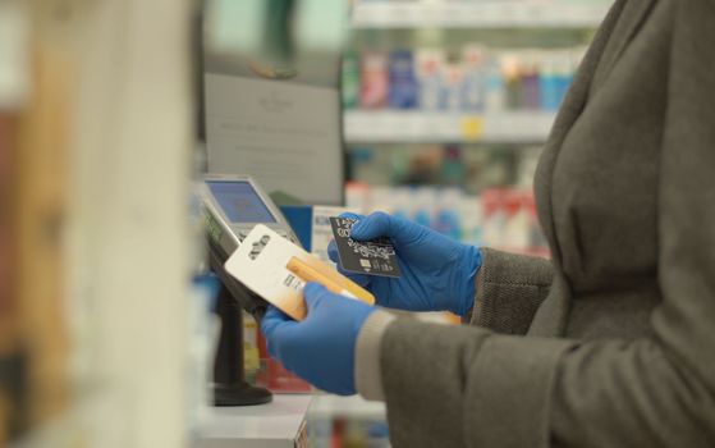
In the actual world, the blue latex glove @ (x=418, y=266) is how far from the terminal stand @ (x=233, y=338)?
24.9 centimeters.
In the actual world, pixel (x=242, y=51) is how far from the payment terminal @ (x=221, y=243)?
36.2 centimeters.
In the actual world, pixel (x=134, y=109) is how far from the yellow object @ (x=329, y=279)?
51.8 centimeters.
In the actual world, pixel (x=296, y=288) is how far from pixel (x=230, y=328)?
19.7 centimeters.
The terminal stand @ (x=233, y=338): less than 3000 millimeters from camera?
Yes.
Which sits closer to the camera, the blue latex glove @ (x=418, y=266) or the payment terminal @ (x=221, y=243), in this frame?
The payment terminal.
